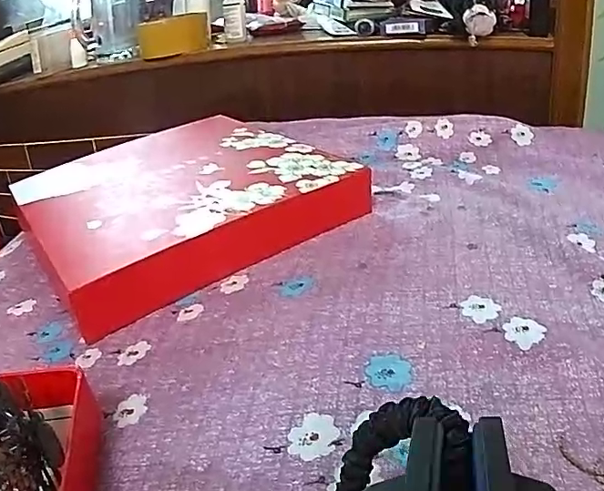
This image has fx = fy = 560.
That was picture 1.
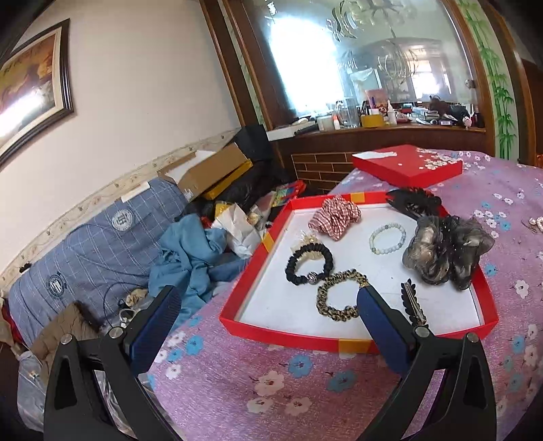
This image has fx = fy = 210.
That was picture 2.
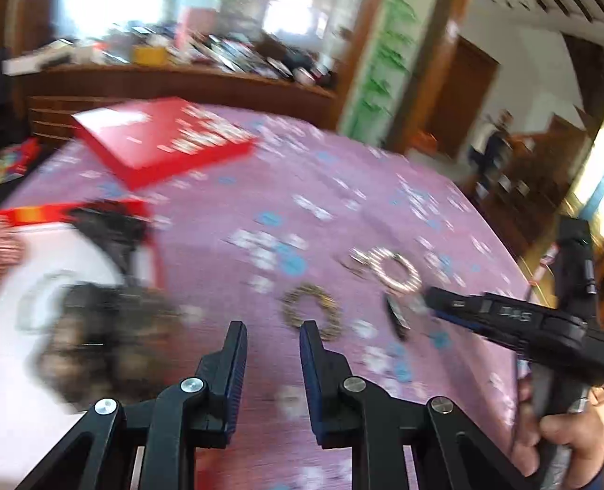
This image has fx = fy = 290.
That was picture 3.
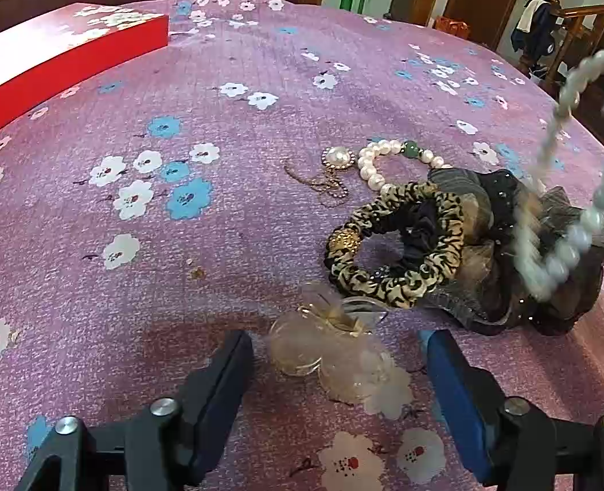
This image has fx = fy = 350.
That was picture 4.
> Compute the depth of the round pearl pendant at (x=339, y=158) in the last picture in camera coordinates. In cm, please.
The round pearl pendant at (x=339, y=158) in the last picture sits about 20.7 cm away.
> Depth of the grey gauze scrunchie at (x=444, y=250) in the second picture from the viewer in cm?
15.2 cm or so.
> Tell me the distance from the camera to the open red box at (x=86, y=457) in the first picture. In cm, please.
It's roughly 21.8 cm from the lens.
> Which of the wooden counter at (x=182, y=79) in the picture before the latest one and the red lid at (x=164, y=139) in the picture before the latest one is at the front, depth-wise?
The nearer one is the red lid.
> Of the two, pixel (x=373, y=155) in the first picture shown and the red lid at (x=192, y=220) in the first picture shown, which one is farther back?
Pixel (x=373, y=155) in the first picture shown.
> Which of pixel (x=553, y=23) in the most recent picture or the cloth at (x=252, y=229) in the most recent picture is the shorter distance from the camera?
Looks like the cloth at (x=252, y=229) in the most recent picture.
